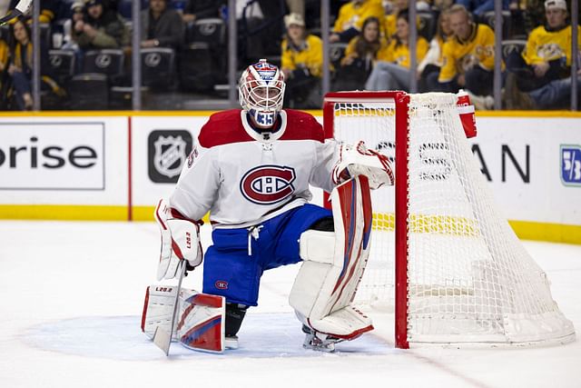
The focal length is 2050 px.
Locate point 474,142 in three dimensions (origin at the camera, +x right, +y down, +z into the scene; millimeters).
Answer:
(1205, -339, 13461)

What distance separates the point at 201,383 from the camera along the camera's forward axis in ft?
19.8

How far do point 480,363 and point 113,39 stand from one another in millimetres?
9797

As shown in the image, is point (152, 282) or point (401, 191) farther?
point (152, 282)

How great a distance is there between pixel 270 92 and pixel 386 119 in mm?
2096

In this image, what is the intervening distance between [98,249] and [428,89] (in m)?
3.45

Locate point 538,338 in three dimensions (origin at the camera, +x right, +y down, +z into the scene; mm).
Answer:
(857, 498, 7086)

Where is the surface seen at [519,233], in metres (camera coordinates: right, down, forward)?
(1.47, 0.26, 13.21)

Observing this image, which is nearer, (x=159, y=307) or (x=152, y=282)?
(x=159, y=307)

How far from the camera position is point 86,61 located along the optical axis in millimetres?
16151

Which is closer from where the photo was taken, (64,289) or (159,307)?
(159,307)

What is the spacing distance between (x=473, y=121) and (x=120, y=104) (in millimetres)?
8505

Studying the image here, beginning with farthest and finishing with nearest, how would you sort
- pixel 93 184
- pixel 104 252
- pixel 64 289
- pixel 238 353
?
pixel 93 184
pixel 104 252
pixel 64 289
pixel 238 353

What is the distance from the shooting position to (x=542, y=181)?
12919 mm

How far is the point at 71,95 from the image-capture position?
1588 cm

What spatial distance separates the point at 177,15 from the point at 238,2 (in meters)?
0.66

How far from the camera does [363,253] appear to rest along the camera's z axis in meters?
6.88

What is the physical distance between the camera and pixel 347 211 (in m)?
6.77

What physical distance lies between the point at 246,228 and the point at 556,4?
23.1 feet

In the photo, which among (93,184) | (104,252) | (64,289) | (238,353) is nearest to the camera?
(238,353)

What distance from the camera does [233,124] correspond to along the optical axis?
7.08 meters

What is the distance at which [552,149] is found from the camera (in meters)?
12.8

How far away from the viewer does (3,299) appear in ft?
29.9
